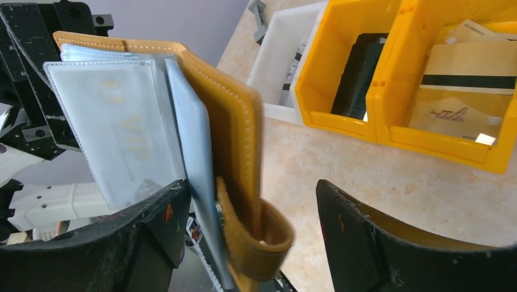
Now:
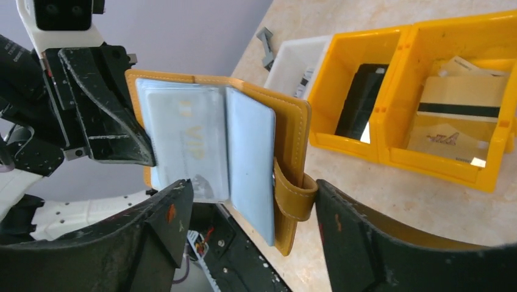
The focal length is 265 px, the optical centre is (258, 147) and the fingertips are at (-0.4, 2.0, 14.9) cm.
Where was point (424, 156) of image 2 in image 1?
[427, 134]
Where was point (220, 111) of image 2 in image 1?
[163, 93]
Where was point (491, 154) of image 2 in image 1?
[504, 130]
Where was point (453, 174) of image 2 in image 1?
[459, 154]
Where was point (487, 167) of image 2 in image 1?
[499, 146]
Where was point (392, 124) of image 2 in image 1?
[393, 99]
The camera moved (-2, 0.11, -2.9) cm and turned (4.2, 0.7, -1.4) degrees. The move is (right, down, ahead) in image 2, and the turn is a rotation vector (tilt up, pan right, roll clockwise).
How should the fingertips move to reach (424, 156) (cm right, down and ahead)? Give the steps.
Same point in image 1: (427, 134)
Lens distortion: small
Without the rotation = (427, 134) rotated by (-4.2, -0.7, 1.4) degrees = (422, 158)
Shift in x = 422 - 424 = -2 px, too small to triangulate
Estimated depth ~ 30.6 cm
Right of the camera ~ 19.4 cm
Down from the camera ~ 1.0 cm
From the fingertips = (right, down, depth) - fingertips = (19.4, 1.0, 30.6) - (-0.4, 2.0, 14.9) = (19.8, -1.0, 15.7) cm
Would closing now pinch that exact spot? no
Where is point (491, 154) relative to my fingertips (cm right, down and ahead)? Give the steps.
Same point in image 1: (504, 130)
Lens distortion: small
Without the rotation = (504, 130) rotated by (-4.2, -0.7, 1.4) degrees = (498, 155)
Shift in x = 498 - 491 = 7 px, too small to triangulate
Estimated depth ~ 24.8 cm
Right of the camera ~ 22.1 cm
Down from the camera ~ 0.6 cm
From the fingertips = (right, down, depth) - fingertips = (22.1, 0.6, 24.8) - (-0.4, 2.0, 14.9) = (22.5, -1.4, 9.9) cm
Would closing now pinch that exact spot? no
